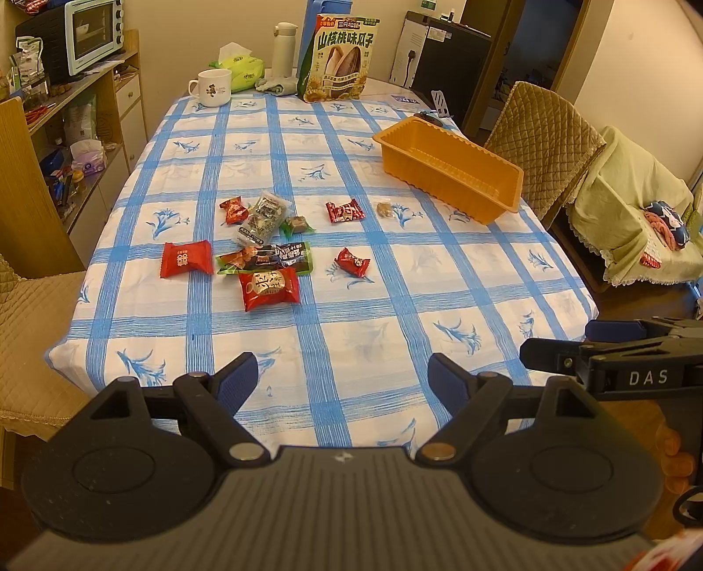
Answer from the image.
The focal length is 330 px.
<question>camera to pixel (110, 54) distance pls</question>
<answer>89.5 centimetres</answer>
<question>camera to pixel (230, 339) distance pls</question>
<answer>31.7 centimetres</answer>
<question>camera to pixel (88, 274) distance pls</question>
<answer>32.8 centimetres</answer>
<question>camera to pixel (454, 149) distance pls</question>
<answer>63.2 centimetres</answer>
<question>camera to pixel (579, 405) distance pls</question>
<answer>6.8 centimetres</answer>
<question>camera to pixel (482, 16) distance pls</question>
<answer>196.6 centimetres</answer>
